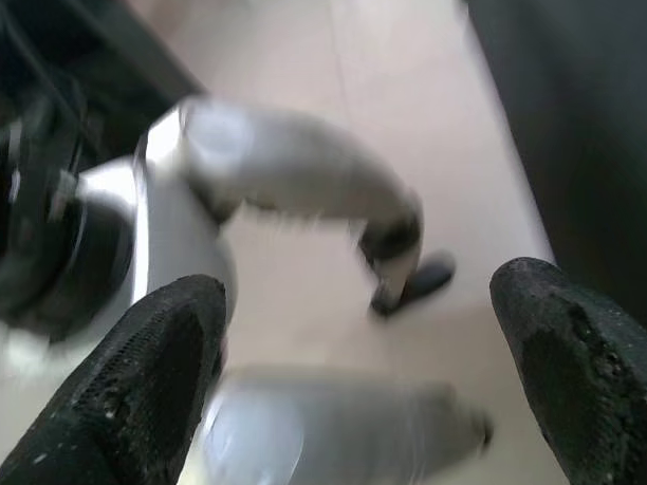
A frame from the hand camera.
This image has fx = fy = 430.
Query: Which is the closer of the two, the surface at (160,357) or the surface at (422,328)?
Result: The surface at (160,357)
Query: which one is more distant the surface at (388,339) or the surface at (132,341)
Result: The surface at (388,339)
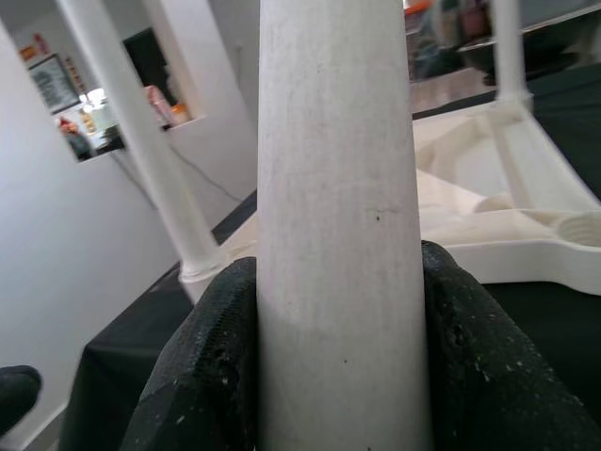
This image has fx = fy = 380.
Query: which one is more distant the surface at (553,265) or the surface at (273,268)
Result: The surface at (553,265)
